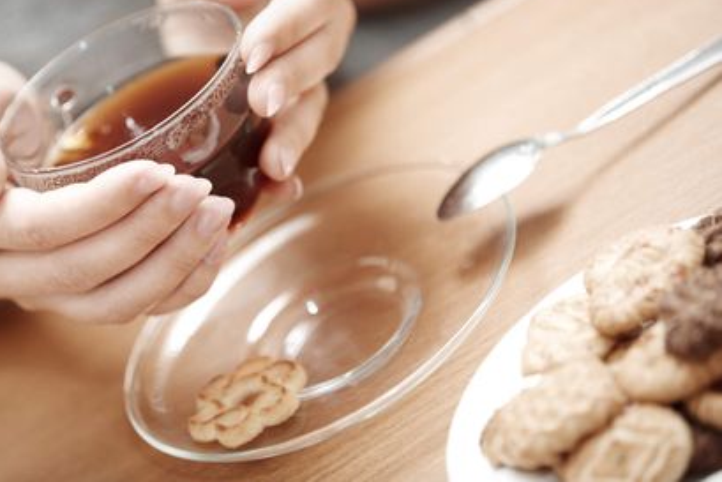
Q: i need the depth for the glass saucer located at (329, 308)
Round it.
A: I'd say 51cm.
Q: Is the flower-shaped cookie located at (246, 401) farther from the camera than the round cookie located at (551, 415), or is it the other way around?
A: That's the flower-shaped cookie.
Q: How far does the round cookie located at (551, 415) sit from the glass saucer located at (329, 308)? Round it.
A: The distance is about 13cm.
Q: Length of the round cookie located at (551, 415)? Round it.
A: That's around 4cm.
